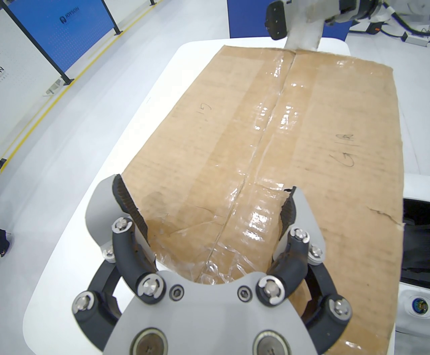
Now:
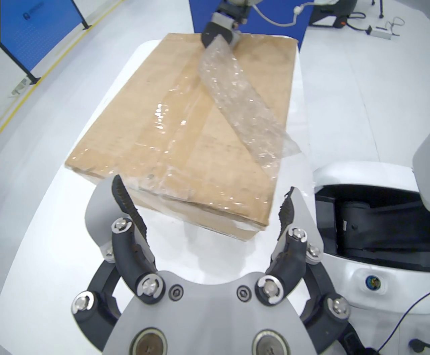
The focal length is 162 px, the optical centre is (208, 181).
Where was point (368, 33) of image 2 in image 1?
[403, 39]
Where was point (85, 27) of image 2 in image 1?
[117, 33]
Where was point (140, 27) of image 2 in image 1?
[170, 32]
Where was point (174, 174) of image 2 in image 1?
[283, 177]
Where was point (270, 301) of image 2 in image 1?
on the gripper
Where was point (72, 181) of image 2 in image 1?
hidden
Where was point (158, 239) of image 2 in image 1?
hidden
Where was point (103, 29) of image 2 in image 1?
[134, 35]
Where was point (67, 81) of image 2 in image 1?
[99, 83]
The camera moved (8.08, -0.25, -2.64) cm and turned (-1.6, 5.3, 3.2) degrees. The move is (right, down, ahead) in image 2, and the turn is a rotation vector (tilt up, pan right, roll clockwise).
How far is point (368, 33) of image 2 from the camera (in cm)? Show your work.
In image 1: (403, 39)
Lens distortion: too large to triangulate
Estimated depth ≈ 158.7 cm
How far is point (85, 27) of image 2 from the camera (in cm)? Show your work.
In image 1: (117, 33)
Lens distortion: too large to triangulate
Estimated depth ≈ 248.9 cm
